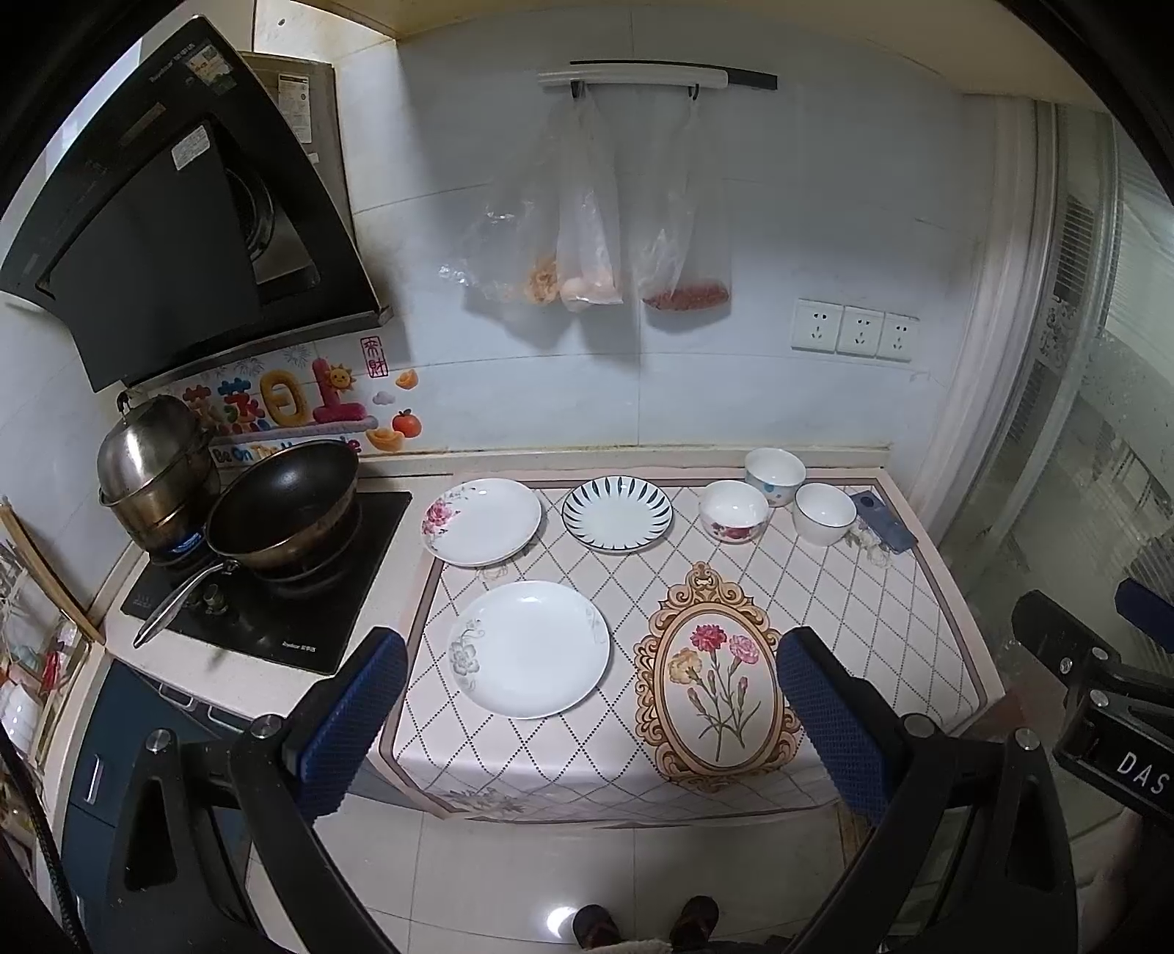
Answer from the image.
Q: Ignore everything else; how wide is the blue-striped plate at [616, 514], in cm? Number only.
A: 18.9
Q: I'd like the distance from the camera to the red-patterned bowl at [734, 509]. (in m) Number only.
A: 0.727
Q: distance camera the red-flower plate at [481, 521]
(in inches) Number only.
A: 30.8
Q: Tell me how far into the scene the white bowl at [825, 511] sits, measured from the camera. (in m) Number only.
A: 0.698
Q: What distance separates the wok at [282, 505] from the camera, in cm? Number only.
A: 72.8
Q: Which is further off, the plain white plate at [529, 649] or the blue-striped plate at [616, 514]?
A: blue-striped plate
